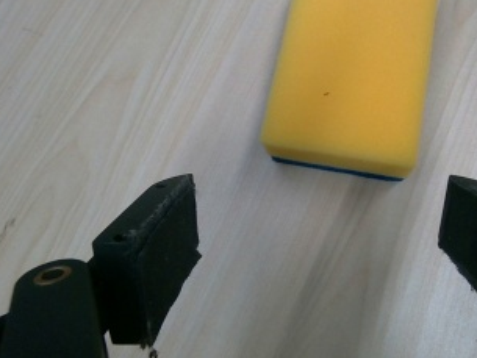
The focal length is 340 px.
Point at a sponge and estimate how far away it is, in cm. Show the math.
Location: (354, 75)
Opposite edges: (278, 65), (425, 84)
Apparent size = √((425 − 278)² + (84 − 65)²) = 148 px
Real size ≈ 6.7 cm
Distance = focal length × real size ÷ apparent size = 340 × 6.7 ÷ 148 = 15.4 cm
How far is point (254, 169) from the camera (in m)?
0.187
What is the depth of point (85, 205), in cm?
19.6
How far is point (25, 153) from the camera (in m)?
0.210
